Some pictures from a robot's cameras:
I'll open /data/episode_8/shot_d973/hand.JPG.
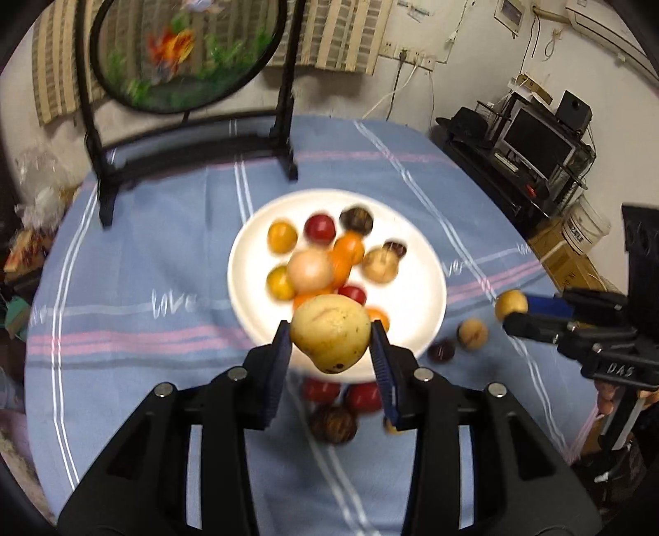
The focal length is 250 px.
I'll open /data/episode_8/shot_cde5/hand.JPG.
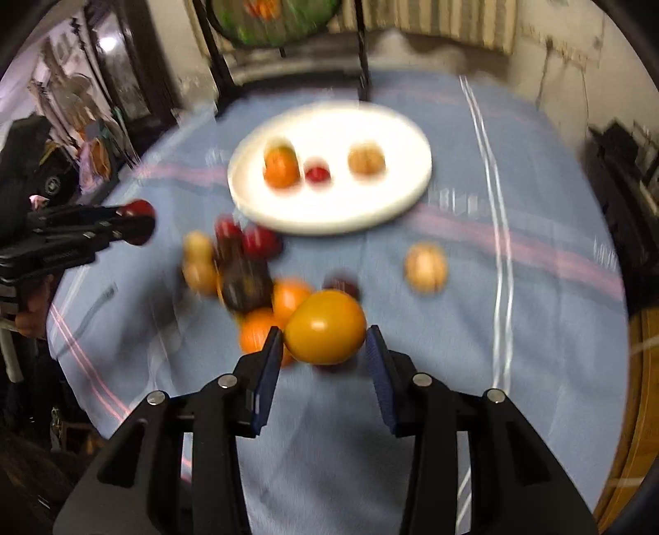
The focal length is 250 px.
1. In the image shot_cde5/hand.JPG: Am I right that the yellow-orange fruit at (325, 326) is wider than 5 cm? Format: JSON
{"answer": false}
